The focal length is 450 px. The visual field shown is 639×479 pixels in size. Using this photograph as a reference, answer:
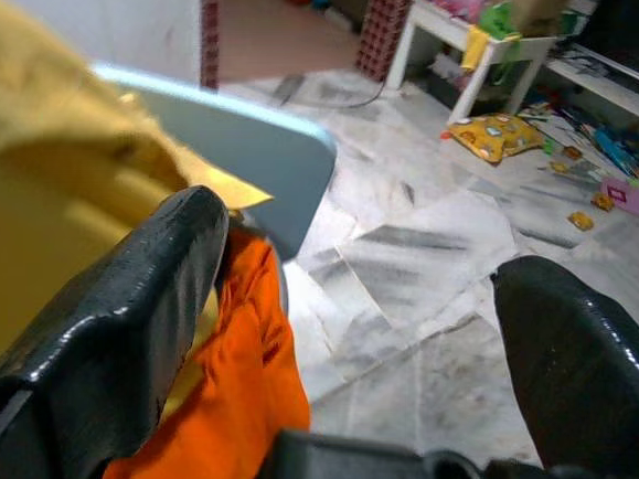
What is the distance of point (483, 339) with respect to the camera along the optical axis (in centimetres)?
107.2

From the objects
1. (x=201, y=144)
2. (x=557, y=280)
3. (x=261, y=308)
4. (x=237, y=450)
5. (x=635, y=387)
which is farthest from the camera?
(x=201, y=144)

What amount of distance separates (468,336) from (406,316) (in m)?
0.156

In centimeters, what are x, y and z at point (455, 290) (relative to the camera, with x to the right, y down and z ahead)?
(35.5, 13.5, 116.4)

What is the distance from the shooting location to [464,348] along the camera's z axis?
1045 millimetres

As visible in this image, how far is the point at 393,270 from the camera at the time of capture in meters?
1.175

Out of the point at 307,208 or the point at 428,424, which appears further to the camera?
the point at 428,424

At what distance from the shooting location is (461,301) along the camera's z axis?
1.144m

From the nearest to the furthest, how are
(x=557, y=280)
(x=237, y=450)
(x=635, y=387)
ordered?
1. (x=635, y=387)
2. (x=557, y=280)
3. (x=237, y=450)

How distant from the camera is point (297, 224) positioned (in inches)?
20.01

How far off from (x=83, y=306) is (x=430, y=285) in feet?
3.798

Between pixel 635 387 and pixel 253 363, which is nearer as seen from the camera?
pixel 635 387

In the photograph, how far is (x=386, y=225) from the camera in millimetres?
1285

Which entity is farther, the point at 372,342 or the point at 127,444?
the point at 372,342

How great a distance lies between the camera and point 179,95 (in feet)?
1.479

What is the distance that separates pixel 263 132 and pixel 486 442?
0.777 meters

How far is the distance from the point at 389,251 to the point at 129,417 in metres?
1.177

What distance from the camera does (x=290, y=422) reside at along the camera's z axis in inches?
10.99

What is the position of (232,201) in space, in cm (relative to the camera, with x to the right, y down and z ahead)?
(-6.9, -3.0, 35.5)

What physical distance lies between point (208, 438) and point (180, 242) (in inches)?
8.07

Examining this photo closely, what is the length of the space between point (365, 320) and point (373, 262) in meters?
0.187

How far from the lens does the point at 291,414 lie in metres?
0.282

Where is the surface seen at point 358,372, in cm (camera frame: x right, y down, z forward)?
(8.3, 28.6, 95.9)
